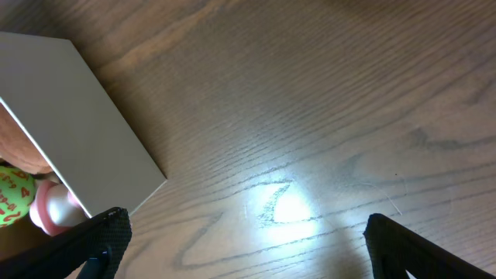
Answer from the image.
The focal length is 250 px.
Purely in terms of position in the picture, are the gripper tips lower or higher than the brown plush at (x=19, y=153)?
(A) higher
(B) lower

B

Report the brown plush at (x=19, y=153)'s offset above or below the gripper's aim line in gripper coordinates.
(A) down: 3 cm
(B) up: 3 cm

A

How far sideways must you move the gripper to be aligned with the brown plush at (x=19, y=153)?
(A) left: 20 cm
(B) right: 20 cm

A

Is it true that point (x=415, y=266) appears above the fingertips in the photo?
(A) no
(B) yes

A

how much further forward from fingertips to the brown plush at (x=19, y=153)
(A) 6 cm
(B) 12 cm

B

